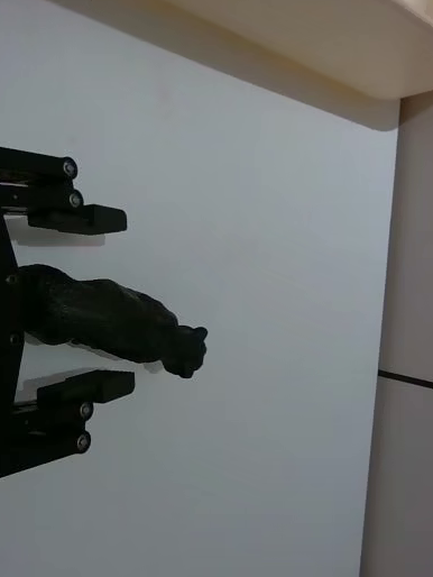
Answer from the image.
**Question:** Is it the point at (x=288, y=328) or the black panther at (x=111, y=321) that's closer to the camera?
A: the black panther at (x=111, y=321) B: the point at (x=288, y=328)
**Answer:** A: the black panther at (x=111, y=321)

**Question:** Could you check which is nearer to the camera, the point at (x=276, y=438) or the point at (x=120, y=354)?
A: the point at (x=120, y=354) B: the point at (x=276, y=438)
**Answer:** A: the point at (x=120, y=354)

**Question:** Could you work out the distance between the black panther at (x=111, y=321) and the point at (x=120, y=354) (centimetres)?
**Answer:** 1.5 cm

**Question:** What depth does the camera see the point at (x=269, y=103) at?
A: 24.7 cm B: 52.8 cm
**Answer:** A: 24.7 cm

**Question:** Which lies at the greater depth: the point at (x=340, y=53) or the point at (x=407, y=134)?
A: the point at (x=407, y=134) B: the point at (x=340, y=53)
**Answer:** A: the point at (x=407, y=134)

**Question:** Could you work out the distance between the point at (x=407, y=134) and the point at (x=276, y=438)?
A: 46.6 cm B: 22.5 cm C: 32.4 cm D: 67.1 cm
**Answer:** B: 22.5 cm

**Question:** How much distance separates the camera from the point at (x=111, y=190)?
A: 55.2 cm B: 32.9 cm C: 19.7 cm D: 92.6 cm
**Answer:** C: 19.7 cm

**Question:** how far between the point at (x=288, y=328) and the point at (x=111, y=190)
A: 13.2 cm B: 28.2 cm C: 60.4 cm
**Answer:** A: 13.2 cm

